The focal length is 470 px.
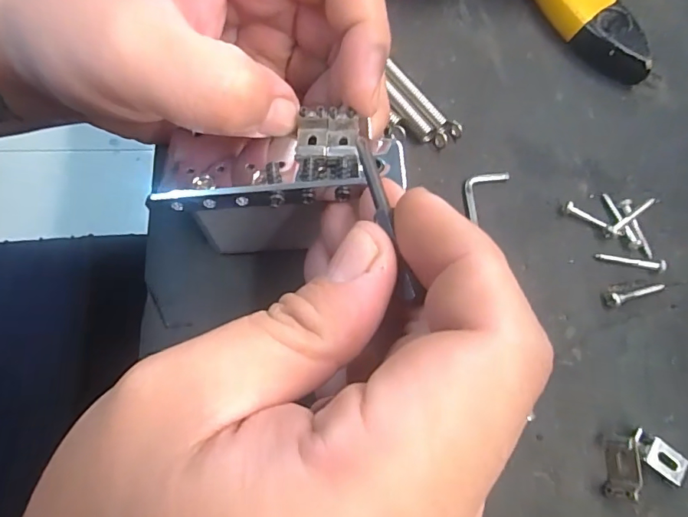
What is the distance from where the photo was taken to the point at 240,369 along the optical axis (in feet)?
0.327

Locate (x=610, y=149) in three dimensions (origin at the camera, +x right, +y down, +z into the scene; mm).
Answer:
(122, -50, 218)

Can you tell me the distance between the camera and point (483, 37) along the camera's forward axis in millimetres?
239

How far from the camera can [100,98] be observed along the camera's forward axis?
0.478ft

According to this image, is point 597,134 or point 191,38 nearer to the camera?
point 191,38

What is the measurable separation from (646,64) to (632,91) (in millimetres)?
14

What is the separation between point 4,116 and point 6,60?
0.158 feet

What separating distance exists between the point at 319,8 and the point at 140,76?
0.214ft

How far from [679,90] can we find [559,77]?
5.9cm

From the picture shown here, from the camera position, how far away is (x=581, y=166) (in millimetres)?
216

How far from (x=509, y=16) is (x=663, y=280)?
148mm

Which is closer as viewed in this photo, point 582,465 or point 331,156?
point 331,156

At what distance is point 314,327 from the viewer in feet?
0.346

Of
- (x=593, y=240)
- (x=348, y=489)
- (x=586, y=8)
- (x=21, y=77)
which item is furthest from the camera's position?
(x=586, y=8)

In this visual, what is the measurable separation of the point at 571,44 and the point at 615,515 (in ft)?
0.682

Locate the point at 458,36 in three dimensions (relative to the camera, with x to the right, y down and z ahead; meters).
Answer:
(0.057, -0.111, 0.236)

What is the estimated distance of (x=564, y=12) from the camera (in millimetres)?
227

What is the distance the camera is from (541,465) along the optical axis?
17.3 cm

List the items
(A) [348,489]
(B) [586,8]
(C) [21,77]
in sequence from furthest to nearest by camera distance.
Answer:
(B) [586,8] → (C) [21,77] → (A) [348,489]

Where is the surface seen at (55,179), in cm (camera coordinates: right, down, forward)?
(-66.4, -18.1, 109.1)

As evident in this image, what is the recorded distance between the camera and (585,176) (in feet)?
0.702

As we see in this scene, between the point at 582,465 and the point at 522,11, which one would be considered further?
the point at 522,11

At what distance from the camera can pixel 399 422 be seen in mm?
77
